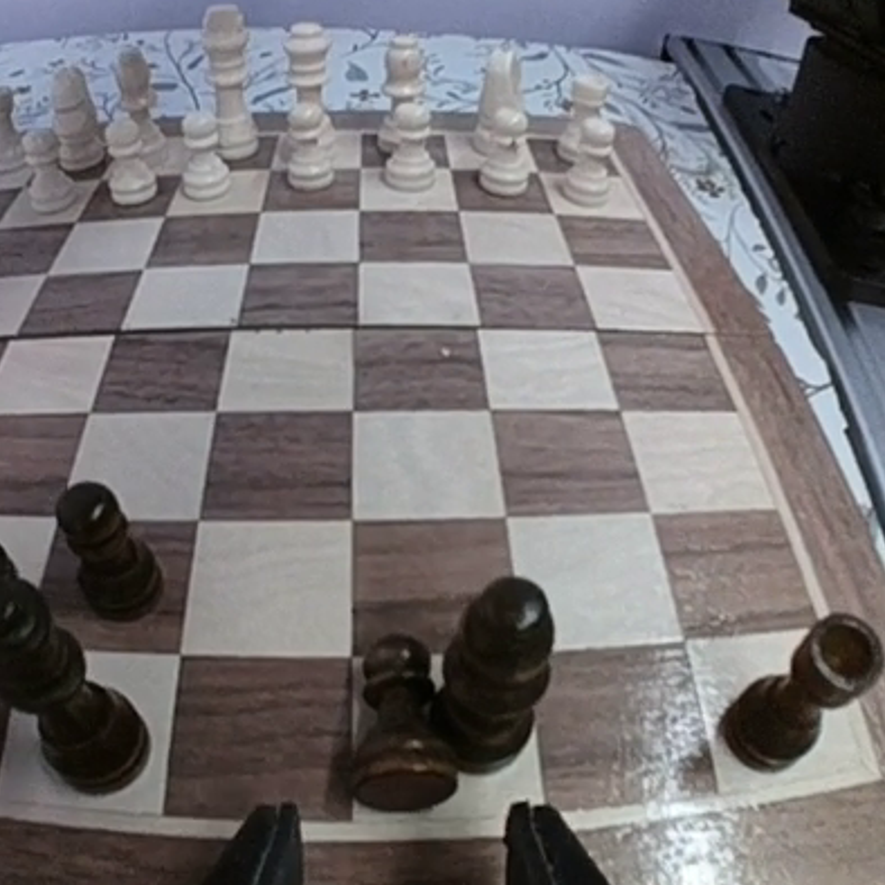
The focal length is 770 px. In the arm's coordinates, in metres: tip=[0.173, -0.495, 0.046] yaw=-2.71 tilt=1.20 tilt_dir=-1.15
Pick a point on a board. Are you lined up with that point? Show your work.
Board: pixel (367, 371)
Spot straight below the gripper: (402, 862)
Gap right in the image ≈ -0.008 m
Gap up in the image ≈ 0.108 m
Image right, in the arm's axes = (cos(yaw), sin(yaw)) = (cos(-2.71), sin(-2.71)) = (-0.908, -0.418)
Image up, in the arm's axes = (-sin(yaw), cos(yaw)) = (0.418, -0.908)
Move = gap right · image right + gap up · image up = -0.008 · (-0.908, -0.418) + 0.108 · (0.418, -0.908) = (0.052, -0.095) m
Goal = tip + move = (0.173, -0.495) + (0.052, -0.095) = (0.225, -0.590) m
Distance to move = √(0.052² + (-0.095)²) = 0.108 m
Lined up (within 0.02 m)? 0.108 ≥ 0.02, so no
